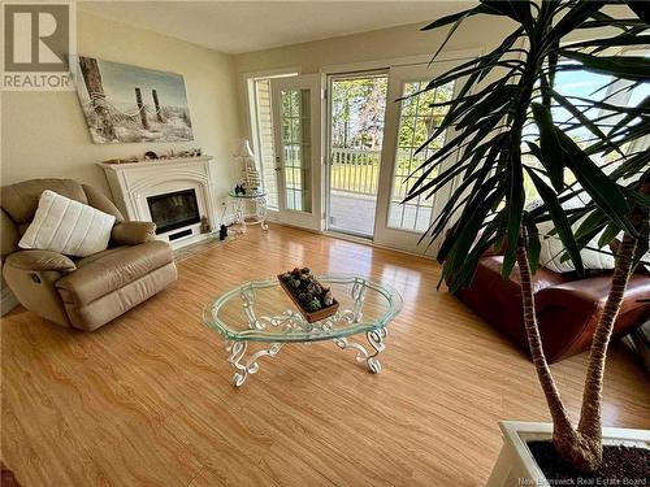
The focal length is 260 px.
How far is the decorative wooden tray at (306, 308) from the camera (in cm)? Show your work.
Endpoints: (285, 272), (320, 320)
Physical size ≈ 33.1 cm
Apparent size = √((320 - 285)² + (320 - 272)²) = 59 px
Depth = focal length · physical size / apparent size = 260 · 33.1 / 59 = 145.9 cm
